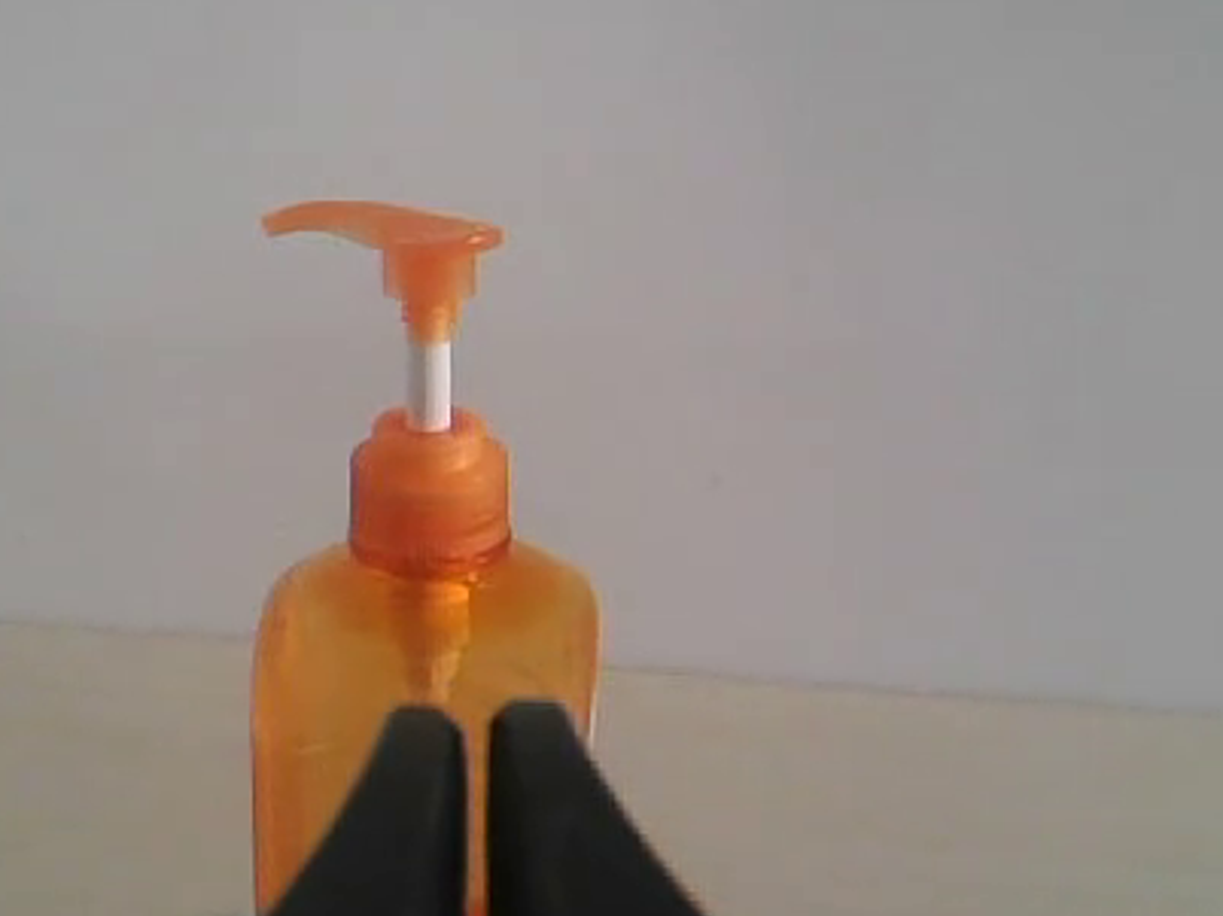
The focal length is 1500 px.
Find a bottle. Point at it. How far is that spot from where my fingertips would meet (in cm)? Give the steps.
Where the fingertips would meet: at (482, 805), depth ≈ 12.0 cm
Bottle: at (442, 613), depth ≈ 31.9 cm
Forward = object depth − fingertip depth = 31.9 − 12.0 = 19.9 cm
Right of the fingertips ≈ -0.9 cm
Down from the fingertips ≈ 1.2 cm
Total distance = √(forward² + right² + down²) = √(19.9² + (-0.9)² + 1.2²) = 20.0 cm
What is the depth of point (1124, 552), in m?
0.651
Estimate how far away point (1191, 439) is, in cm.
62.9
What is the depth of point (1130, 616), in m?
0.661
